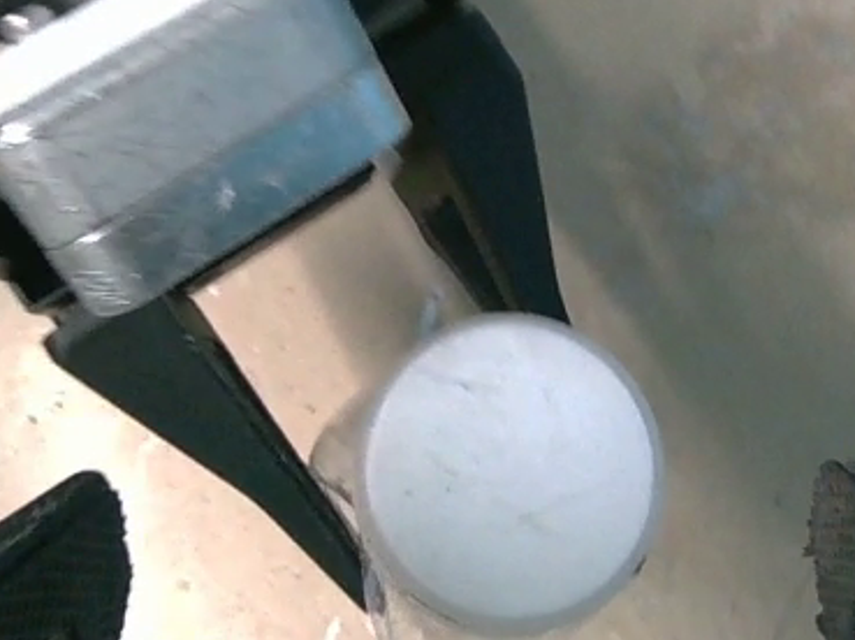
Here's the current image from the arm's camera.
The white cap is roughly 3.8 centimeters across.
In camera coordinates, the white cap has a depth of 11.1 centimeters.
